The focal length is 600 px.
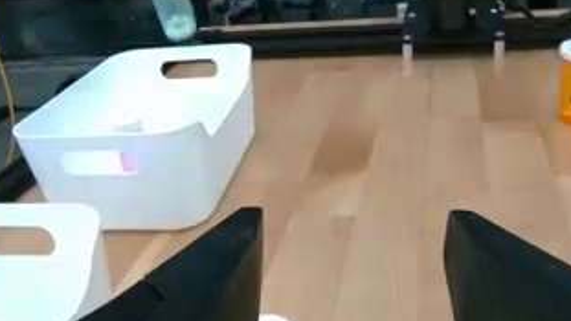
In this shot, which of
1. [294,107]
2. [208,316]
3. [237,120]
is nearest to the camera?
[208,316]

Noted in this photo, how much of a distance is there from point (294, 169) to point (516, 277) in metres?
0.431

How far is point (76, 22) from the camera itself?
3203 millimetres

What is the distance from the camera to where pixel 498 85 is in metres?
0.618

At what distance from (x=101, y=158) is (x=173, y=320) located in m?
0.366

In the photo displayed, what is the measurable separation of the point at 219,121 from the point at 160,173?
66 millimetres

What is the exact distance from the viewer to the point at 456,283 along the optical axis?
0.098 metres

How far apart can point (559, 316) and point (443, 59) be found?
26.53 inches

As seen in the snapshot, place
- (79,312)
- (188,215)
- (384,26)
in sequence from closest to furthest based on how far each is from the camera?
(79,312) → (188,215) → (384,26)

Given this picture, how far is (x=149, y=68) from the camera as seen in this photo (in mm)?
576

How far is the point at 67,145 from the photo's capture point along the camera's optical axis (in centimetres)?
41.0

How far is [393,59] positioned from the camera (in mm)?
729

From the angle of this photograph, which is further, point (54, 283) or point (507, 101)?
point (507, 101)

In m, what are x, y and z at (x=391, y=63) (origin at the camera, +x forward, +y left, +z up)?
(0.723, -0.131, 0.120)

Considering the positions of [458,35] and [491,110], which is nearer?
[491,110]

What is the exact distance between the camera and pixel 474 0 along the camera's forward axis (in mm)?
695

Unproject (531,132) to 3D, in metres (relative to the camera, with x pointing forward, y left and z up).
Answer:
(0.515, -0.217, 0.025)

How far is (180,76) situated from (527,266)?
0.536 meters

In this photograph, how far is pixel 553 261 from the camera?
0.268 ft

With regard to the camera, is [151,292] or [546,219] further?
[546,219]

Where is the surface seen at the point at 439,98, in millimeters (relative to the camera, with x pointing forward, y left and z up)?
(606, -159, 65)

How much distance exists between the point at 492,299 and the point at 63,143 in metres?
0.373

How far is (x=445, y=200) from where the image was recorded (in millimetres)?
436
